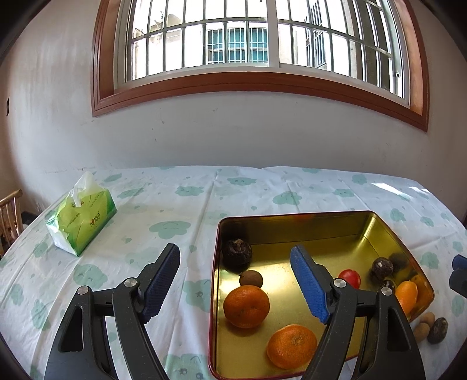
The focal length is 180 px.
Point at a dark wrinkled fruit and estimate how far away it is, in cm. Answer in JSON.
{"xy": [237, 252], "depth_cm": 20.1}
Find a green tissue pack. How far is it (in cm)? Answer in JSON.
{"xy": [80, 218], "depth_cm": 21.1}
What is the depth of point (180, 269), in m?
0.203
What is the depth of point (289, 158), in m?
0.591
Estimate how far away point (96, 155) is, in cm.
64.1
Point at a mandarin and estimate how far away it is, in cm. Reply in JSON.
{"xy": [246, 306], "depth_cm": 13.1}
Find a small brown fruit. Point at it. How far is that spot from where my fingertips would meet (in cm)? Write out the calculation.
Where the fingertips would meet: pixel (234, 245), depth ~ 13.1 cm
Small brown fruit: pixel (251, 278), depth ~ 17.1 cm
Forward = object depth - fingertip depth = 17.1 - 13.1 = 4.0 cm
Right of the fingertips ~ 1.7 cm
Down from the fingertips ~ 4.7 cm
Total distance = sqrt(forward**2 + right**2 + down**2) = sqrt(4.0**2 + 1.7**2 + 4.7**2) = 6.4 cm
